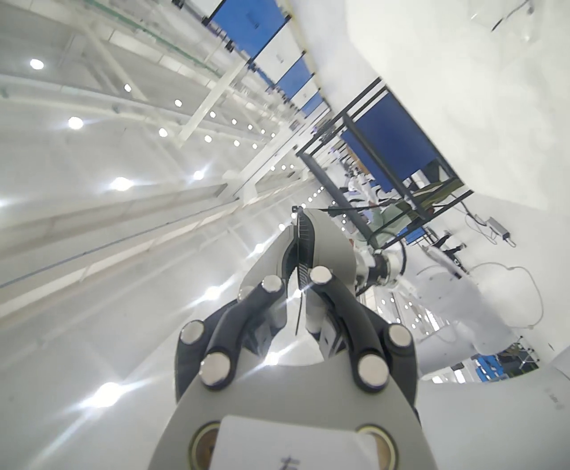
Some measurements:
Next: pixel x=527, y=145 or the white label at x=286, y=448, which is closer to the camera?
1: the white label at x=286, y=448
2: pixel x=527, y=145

1

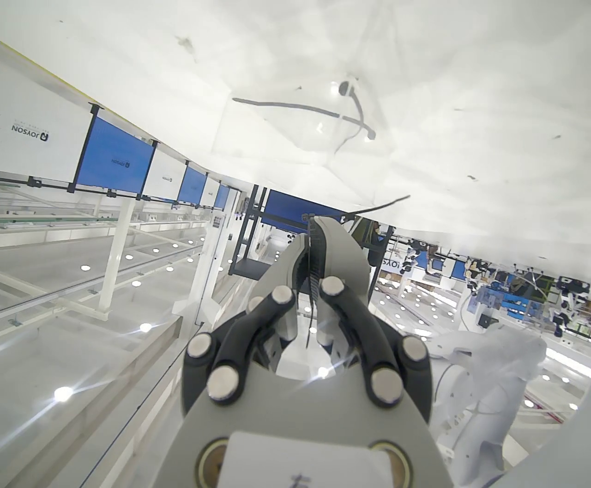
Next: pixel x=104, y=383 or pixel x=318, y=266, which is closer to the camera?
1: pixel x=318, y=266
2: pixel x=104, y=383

1

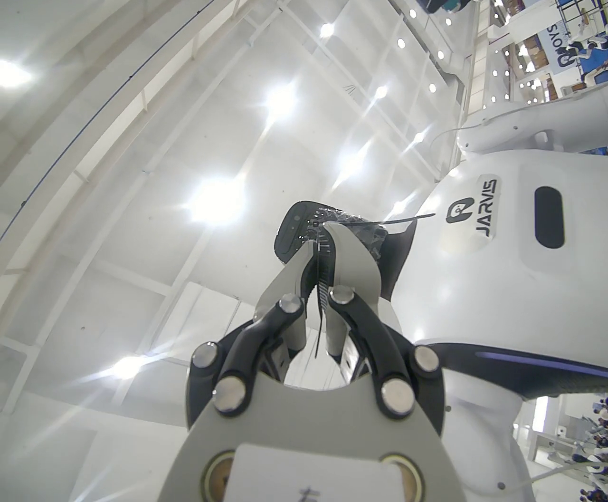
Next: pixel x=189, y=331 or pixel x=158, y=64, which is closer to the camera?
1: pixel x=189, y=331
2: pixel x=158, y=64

2

